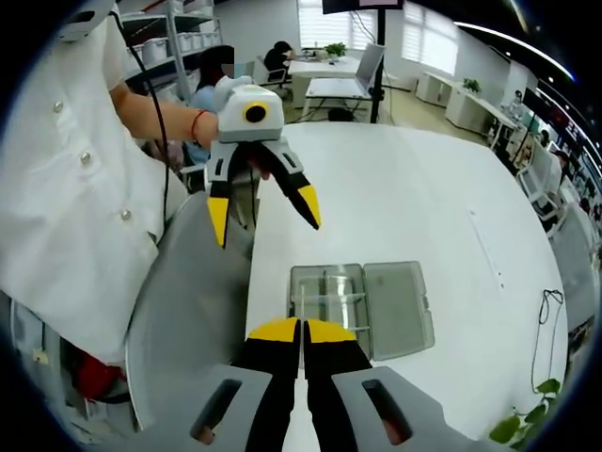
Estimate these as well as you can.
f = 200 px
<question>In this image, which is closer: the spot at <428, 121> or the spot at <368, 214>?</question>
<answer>Closer: the spot at <368, 214></answer>
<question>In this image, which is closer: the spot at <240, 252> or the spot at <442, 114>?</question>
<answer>Closer: the spot at <240, 252></answer>
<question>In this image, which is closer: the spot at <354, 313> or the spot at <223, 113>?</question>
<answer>Closer: the spot at <223, 113></answer>
